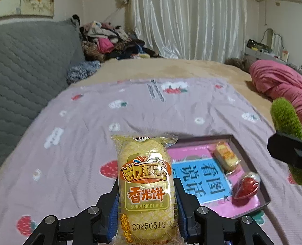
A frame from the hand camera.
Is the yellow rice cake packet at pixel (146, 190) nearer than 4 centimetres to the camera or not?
no
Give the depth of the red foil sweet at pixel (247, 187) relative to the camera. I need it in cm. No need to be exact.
23 centimetres
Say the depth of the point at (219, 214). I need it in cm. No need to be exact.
23 centimetres
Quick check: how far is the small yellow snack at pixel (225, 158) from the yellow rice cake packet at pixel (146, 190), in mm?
296 millimetres
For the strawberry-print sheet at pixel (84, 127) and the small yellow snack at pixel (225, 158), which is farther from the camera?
the strawberry-print sheet
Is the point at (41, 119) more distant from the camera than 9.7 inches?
yes
